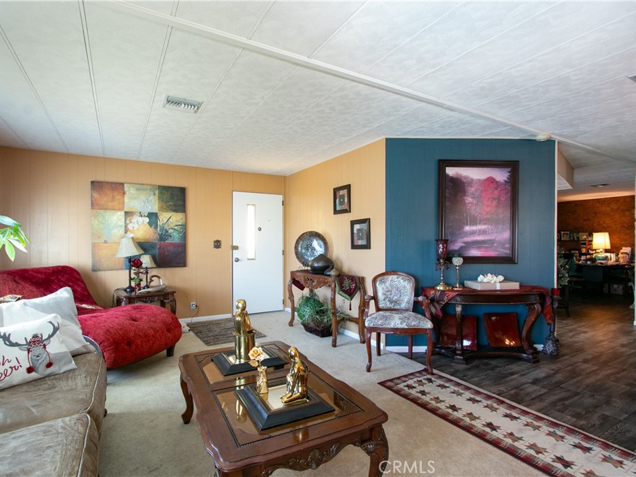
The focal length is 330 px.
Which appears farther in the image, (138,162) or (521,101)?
(138,162)

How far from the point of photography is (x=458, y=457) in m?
1.93

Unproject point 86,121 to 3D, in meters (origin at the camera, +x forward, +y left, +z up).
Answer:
(3.36, 2.33, 1.17)

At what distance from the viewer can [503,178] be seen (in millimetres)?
3943

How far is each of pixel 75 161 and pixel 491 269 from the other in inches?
220

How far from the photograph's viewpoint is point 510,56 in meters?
2.19

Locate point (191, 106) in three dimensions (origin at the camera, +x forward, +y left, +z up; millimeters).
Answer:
(3024, 1144, 1193)

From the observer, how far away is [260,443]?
132 cm

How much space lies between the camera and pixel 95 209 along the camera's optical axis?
15.3 ft

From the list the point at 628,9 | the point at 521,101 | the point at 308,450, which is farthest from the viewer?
the point at 521,101

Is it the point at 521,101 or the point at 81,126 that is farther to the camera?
the point at 81,126

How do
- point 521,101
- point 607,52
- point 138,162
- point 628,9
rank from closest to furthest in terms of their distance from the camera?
point 628,9 < point 607,52 < point 521,101 < point 138,162

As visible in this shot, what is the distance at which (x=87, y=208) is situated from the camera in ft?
15.2

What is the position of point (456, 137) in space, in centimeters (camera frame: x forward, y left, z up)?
(394, -163, 118)

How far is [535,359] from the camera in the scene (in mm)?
3506

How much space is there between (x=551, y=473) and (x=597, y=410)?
1082 mm

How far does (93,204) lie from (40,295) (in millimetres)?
1502

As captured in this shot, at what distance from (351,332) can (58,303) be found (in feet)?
10.5

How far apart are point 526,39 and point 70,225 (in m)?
5.32

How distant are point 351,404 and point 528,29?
2263 millimetres

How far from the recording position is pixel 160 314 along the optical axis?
3.48 meters

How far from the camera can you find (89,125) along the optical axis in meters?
3.46
